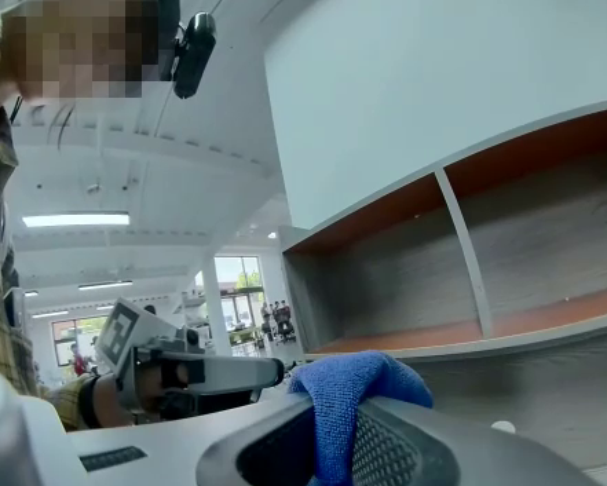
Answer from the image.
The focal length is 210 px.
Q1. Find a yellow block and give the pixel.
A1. I can't answer that: there isn't a yellow block in the photo.

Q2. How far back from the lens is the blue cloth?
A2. 2.9 inches

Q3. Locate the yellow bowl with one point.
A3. I can't tell, because I don't see any yellow bowl.

